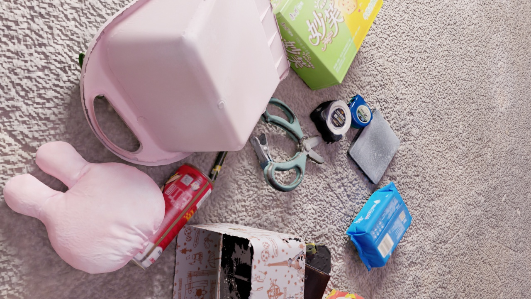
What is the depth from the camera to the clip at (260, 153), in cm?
58.6
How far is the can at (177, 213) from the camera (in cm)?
47.7
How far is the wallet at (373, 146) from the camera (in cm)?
74.6
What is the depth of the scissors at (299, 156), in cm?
60.8
